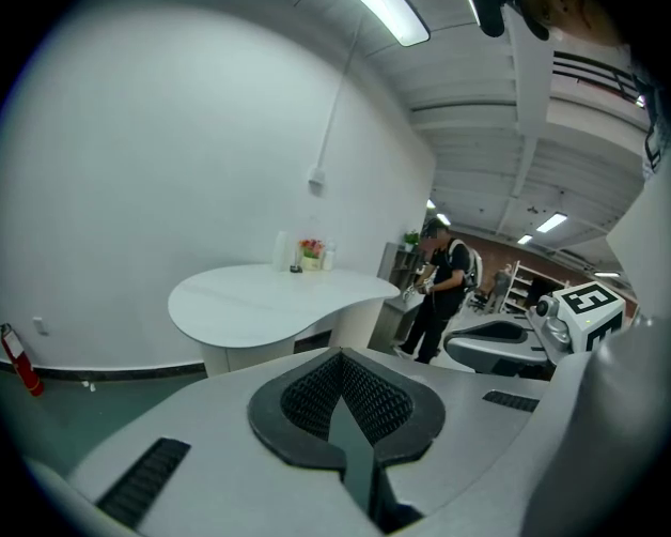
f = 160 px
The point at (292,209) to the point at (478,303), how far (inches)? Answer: Approximately 219.1 in
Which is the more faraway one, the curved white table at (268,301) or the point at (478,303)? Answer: The point at (478,303)
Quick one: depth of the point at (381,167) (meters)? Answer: Approximately 1.264 m
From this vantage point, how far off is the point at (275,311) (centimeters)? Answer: Approximately 48.2 cm
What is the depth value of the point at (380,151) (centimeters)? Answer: Approximately 119.2 cm
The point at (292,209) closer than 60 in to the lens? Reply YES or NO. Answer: YES
